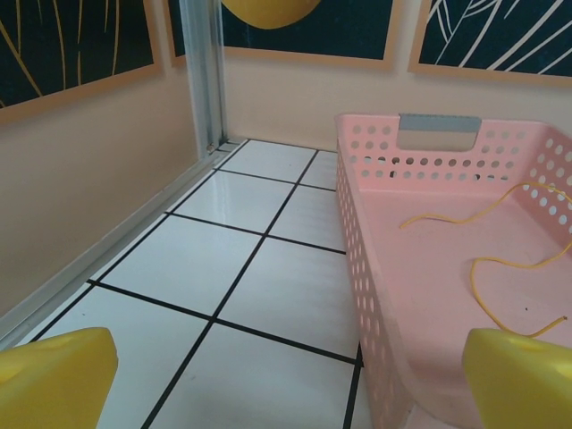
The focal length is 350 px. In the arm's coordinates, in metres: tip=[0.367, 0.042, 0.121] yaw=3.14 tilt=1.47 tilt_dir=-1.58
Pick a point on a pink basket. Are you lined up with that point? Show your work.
Pink basket: pixel (357, 223)
Spot straight below the gripper: below the picture
Offset right in the picture ≈ 0.042 m
Offset up in the picture ≈ 0.111 m
Picture right, in the arm's axes = (cos(yaw), sin(yaw)) = (cos(3.14), sin(3.14)) = (-1.000, 0.002)
Picture up, in the arm's axes = (-sin(yaw), cos(yaw)) = (-0.002, -1.000)
Move = offset right * picture right + offset up * picture up = 0.042 * (-1.000, 0.002) + 0.111 * (-0.002, -1.000) = (-0.042, -0.111) m
Goal = tip + move = (0.367, 0.042) + (-0.042, -0.111) = (0.325, -0.069) m
Distance to move = sqrt((-0.042)^2 + (-0.111)^2) = 0.119 m
Lined up (within 0.02 m)? 0.119 >= 0.02, so no
